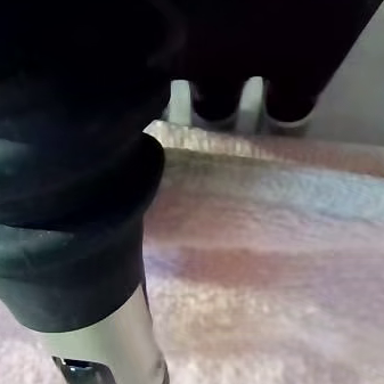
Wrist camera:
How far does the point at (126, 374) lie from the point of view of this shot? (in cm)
8.1
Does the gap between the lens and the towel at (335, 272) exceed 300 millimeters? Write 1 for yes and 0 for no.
0
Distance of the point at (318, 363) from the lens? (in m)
0.134
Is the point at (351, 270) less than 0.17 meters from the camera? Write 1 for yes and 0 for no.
1
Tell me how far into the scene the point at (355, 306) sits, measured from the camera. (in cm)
13.5
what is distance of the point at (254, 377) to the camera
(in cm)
13.0
